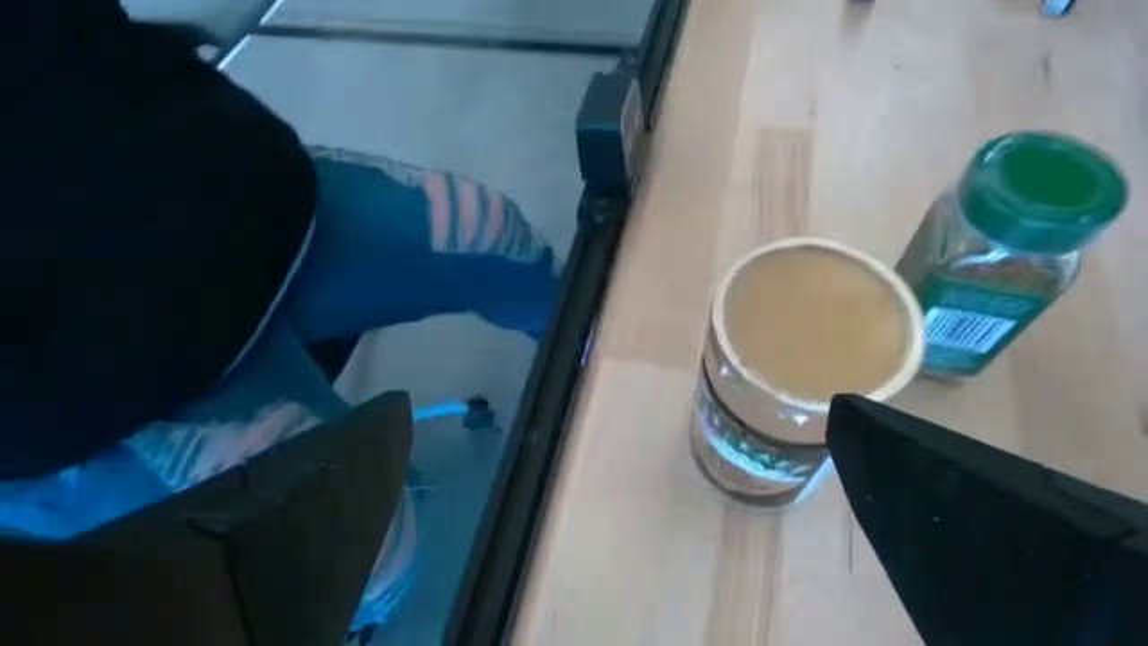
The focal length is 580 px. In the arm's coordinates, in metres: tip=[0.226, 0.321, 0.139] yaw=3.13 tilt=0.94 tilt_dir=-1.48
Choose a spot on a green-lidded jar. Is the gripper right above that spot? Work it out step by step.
Green-lidded jar: at (1005, 234)
Going straight down, the gripper lands at: (649, 569)
Error right in the image ≈ 0.123 m
Error up in the image ≈ 0.082 m
Image right, in the arm's axes = (cos(yaw), sin(yaw)) = (cos(3.13), sin(3.13)) = (-1.000, 0.012)
Image up, in the arm's axes = (-sin(yaw), cos(yaw)) = (-0.012, -1.000)
Move = error right × image right + error up × image up = 0.123 × (-1.000, 0.012) + 0.082 × (-0.012, -1.000) = (-0.124, -0.081) m
Goal = tip + move = (0.226, 0.321) + (-0.124, -0.081) = (0.102, 0.240) m
Distance to move = √((-0.124)² + (-0.081)²) = 0.148 m
Lined up (within 0.02 m)? 0.148 ≥ 0.02, so no
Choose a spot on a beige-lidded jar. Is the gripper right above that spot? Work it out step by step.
Beige-lidded jar: at (800, 366)
Going straight down, the gripper lands at: (649, 569)
Error right in the image ≈ 0.047 m
Error up in the image ≈ 0.033 m
Image right, in the arm's axes = (cos(yaw), sin(yaw)) = (cos(3.13), sin(3.13)) = (-1.000, 0.012)
Image up, in the arm's axes = (-sin(yaw), cos(yaw)) = (-0.012, -1.000)
Move = error right × image right + error up × image up = 0.047 × (-1.000, 0.012) + 0.033 × (-0.012, -1.000) = (-0.047, -0.032) m
Goal = tip + move = (0.226, 0.321) + (-0.047, -0.032) = (0.179, 0.289) m
Distance to move = √((-0.047)² + (-0.032)²) = 0.057 m
Lined up (within 0.02 m)? 0.057 ≥ 0.02, so no
